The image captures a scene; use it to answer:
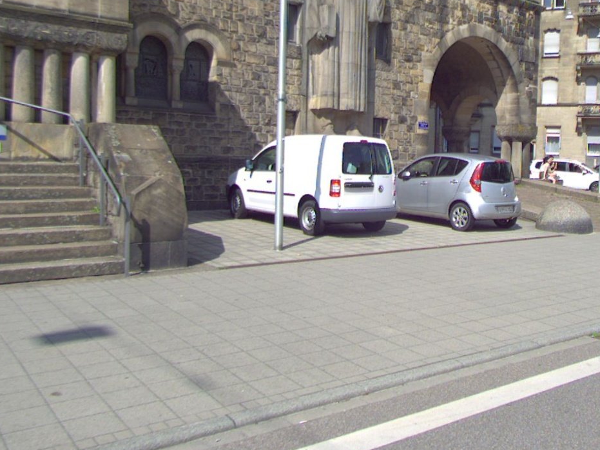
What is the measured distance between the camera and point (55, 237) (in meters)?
8.47

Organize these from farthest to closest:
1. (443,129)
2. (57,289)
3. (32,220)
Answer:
(443,129) → (32,220) → (57,289)

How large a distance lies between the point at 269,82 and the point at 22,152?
740 cm

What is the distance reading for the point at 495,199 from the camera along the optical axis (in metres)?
13.0

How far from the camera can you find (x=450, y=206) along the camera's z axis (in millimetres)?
13348

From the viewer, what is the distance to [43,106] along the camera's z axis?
947 centimetres

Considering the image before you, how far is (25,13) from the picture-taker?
383 inches

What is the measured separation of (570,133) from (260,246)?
4189 cm

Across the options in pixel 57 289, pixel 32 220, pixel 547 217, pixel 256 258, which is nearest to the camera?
pixel 57 289

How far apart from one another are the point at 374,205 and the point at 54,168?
5.33m

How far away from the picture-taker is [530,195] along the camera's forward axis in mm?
19380

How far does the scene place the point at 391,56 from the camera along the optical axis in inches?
717

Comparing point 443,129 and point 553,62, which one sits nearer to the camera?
point 443,129

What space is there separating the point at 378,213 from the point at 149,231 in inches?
184

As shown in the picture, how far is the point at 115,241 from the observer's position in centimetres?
862

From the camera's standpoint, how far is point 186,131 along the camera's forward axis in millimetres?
15156

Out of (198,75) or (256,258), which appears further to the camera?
(198,75)

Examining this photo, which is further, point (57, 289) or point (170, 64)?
point (170, 64)

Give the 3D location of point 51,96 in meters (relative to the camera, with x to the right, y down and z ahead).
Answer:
(-3.75, -1.91, 10.22)

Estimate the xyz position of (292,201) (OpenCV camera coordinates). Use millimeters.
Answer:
(-108, -439, 12354)

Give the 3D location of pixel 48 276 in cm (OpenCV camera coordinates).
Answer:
(-286, 55, 784)

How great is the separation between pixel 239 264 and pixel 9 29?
186 inches

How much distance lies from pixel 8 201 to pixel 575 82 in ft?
148
